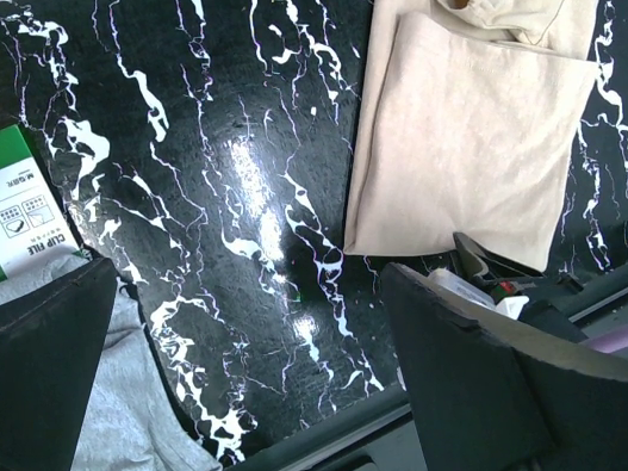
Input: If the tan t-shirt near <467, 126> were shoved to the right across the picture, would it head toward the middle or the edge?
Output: the edge
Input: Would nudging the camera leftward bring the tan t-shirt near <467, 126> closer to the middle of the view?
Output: no
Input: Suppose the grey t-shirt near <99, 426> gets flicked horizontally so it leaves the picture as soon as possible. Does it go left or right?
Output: left
